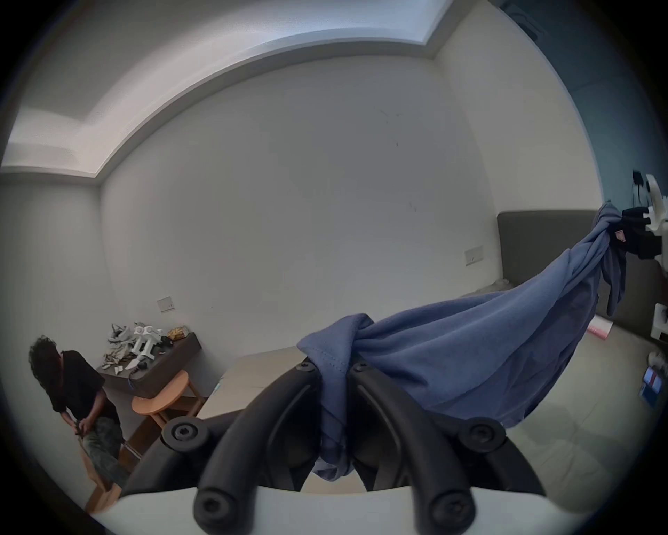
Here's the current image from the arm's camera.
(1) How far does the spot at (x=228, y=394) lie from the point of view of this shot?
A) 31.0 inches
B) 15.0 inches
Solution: A
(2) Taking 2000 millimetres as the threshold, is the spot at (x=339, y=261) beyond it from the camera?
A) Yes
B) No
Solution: B
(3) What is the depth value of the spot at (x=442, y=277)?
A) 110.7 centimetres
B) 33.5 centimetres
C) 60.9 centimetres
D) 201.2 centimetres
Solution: A
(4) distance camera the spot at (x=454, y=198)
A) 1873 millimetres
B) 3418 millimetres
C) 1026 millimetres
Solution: C
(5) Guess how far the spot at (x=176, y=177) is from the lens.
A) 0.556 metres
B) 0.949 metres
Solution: B
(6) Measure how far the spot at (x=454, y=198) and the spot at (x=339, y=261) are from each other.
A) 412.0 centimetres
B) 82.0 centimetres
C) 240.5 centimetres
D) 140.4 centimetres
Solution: B
